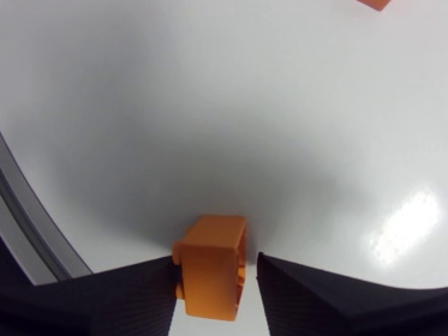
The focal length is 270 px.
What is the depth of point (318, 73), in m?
0.098
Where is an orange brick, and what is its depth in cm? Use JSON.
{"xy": [209, 262], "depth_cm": 9.5}
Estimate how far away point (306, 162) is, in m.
0.106
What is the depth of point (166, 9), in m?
0.102
